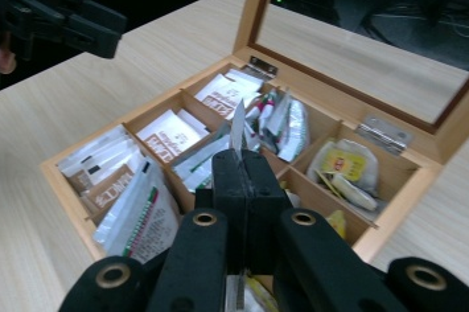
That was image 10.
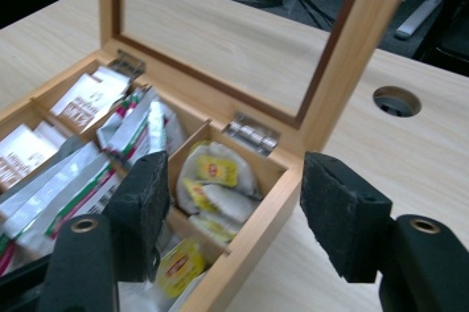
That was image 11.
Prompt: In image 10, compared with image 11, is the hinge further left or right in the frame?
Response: Right

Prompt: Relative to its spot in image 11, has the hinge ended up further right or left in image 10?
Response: Right

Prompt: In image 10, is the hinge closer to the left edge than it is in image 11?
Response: No

